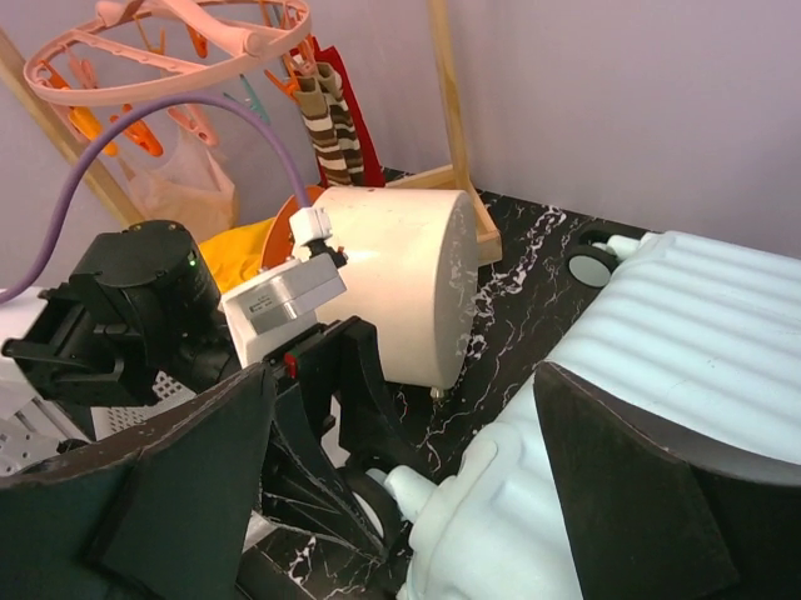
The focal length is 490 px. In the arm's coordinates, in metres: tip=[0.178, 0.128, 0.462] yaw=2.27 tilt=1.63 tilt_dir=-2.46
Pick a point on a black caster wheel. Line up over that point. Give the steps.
Black caster wheel: at (373, 499)
Where the gripper would land: (460, 533)
Gap right in the picture: about -0.049 m
Gap up in the picture: about 0.024 m
Picture right, in the arm's axes = (cos(yaw), sin(yaw)) = (cos(2.27), sin(2.27)) = (-0.644, 0.765)
Picture up, in the arm's axes = (-sin(yaw), cos(yaw)) = (-0.765, -0.644)
Move = gap right * picture right + gap up * picture up = -0.049 * (-0.644, 0.765) + 0.024 * (-0.765, -0.644) = (0.013, -0.053) m
Target = tip + move = (0.178, 0.128) + (0.013, -0.053) = (0.191, 0.075) m
Length of the move = sqrt(0.013^2 + (-0.053)^2) = 0.055 m
Lined up to begin with (within 0.02 m)? 0.055 >= 0.02, so no
